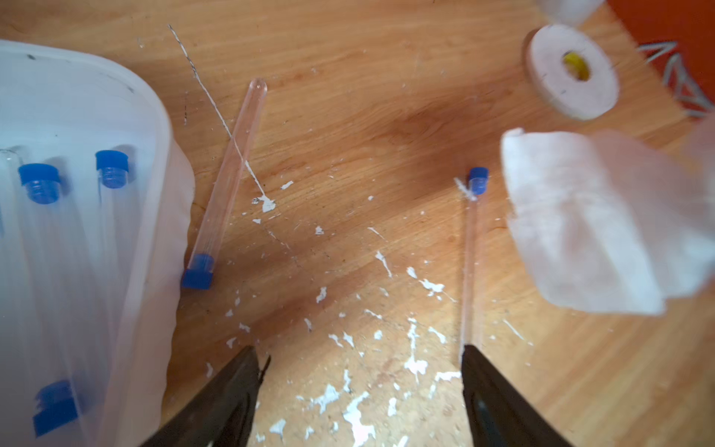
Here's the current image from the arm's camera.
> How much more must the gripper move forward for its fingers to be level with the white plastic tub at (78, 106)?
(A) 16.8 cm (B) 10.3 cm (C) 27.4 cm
B
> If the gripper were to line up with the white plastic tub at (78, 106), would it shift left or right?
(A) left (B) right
A
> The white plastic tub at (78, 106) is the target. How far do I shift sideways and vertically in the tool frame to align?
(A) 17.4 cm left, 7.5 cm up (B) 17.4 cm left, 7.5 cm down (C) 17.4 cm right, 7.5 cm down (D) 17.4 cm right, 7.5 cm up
A
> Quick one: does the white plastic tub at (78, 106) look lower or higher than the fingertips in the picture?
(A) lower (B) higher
B
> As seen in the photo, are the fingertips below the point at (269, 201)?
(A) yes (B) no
A
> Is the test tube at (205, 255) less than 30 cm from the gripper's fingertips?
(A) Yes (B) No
A
